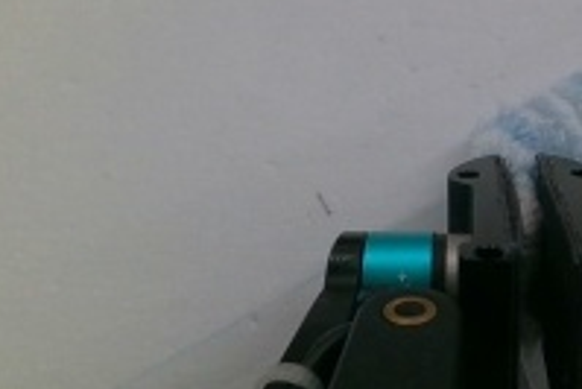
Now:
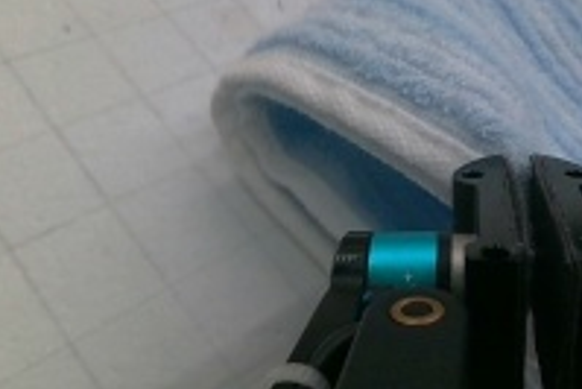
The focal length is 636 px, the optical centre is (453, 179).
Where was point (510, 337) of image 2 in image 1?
on the gripper
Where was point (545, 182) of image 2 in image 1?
on the gripper
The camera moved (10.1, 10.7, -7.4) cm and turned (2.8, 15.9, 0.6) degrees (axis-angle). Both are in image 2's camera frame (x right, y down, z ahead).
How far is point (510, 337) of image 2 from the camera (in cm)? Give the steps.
In image 1: it moves with the camera, so can't triangulate
Estimated depth ~ 7.9 cm
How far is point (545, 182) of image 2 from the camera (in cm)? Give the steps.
In image 1: it moves with the camera, so can't triangulate
Estimated depth ~ 9.7 cm
